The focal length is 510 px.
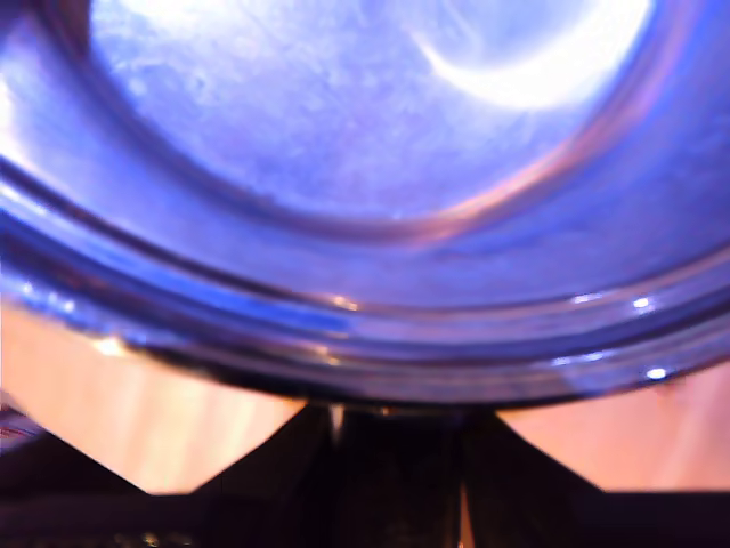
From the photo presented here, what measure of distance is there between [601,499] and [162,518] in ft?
0.156

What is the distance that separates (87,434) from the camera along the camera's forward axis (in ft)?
1.014

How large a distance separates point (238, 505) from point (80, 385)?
29.3cm

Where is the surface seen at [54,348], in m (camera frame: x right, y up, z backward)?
(-0.195, -0.039, -0.313)

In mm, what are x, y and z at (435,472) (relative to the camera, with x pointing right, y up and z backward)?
(11, -35, -98)

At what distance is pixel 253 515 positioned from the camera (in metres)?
0.069

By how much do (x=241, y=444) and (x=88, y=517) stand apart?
0.235 meters

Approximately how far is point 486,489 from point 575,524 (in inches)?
1.28

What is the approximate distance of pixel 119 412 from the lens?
301mm

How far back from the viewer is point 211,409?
282 mm

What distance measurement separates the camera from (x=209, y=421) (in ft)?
0.928

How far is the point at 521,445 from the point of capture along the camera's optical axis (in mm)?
94

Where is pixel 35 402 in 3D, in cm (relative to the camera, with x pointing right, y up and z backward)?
(-21.0, -7.2, -31.8)

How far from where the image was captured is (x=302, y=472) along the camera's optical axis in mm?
89

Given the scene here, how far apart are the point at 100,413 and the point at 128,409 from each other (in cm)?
1.9

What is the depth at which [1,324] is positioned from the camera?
1.065 ft

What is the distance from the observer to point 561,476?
0.084 m
